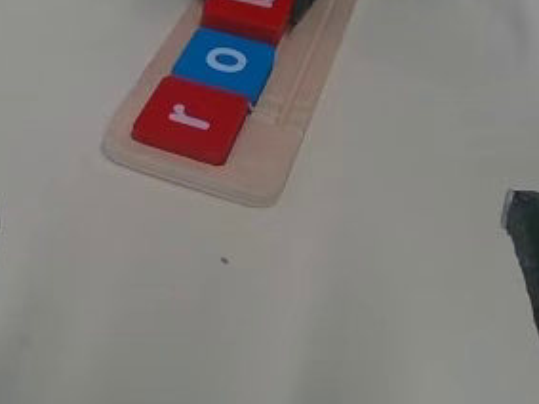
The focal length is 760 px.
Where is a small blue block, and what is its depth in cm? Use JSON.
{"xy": [218, 60], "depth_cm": 27.6}
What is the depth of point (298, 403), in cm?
19.3
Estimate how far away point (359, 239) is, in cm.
23.1
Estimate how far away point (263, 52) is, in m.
0.28
